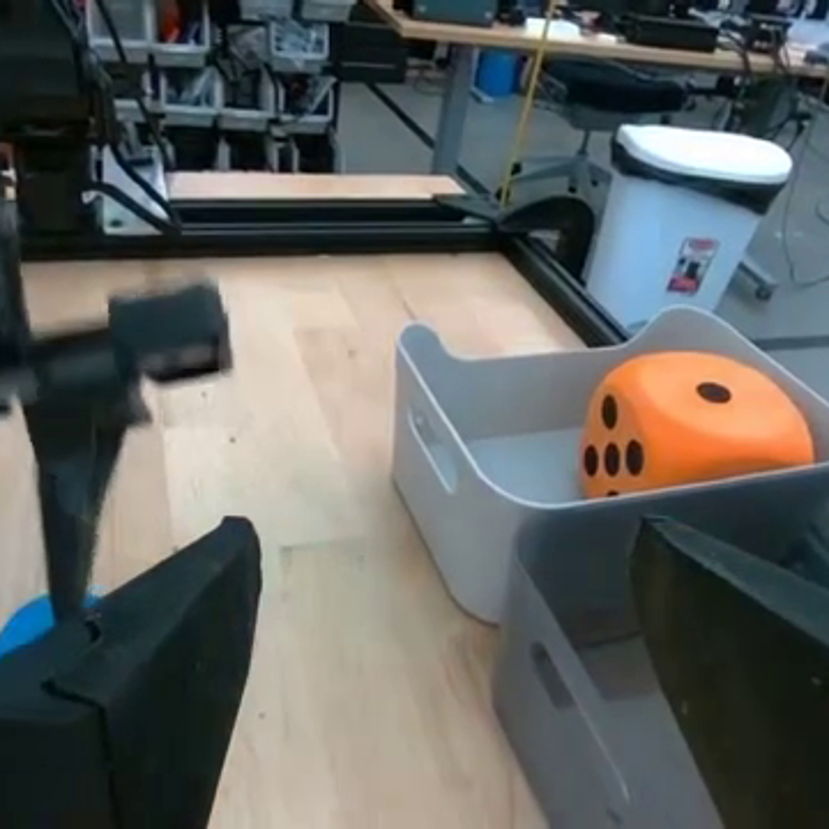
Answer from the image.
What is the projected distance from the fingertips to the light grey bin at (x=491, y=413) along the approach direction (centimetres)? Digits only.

29.7

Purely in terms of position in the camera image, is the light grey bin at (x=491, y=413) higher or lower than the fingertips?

higher

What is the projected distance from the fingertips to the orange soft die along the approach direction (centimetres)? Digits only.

21.0

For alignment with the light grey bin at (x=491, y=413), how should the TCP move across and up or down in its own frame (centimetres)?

5.7 to the right / 8.9 down

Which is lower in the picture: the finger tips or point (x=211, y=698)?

point (x=211, y=698)

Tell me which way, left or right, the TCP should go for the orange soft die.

right

